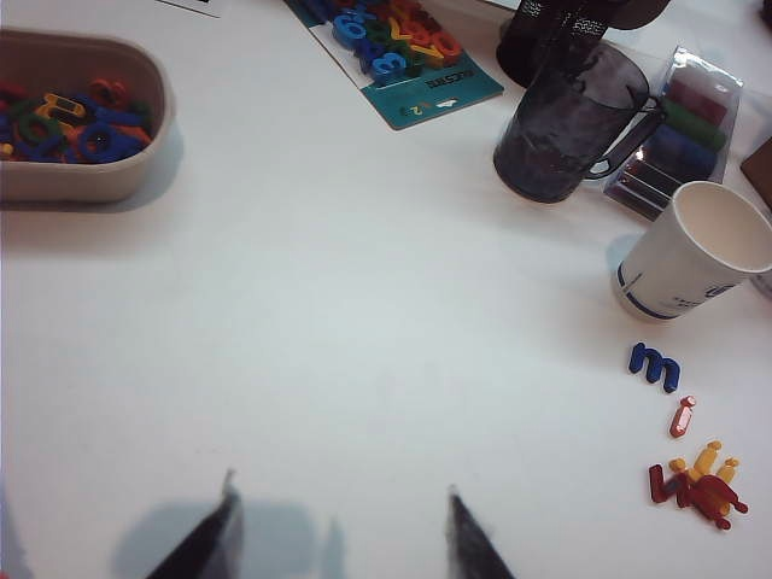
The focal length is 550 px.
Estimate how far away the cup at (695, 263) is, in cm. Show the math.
True span ~ 6.6 cm
Endpoints: (667, 207), (712, 297)
Span in the image = sqrt((712 - 667)**2 + (297 - 207)**2) = 101 px
Depth = focal length * true span / span in the image = 550 * 6.6 / 101 = 35.9 cm
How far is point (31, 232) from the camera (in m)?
0.317
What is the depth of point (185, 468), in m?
0.273
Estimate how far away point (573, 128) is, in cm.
38.2
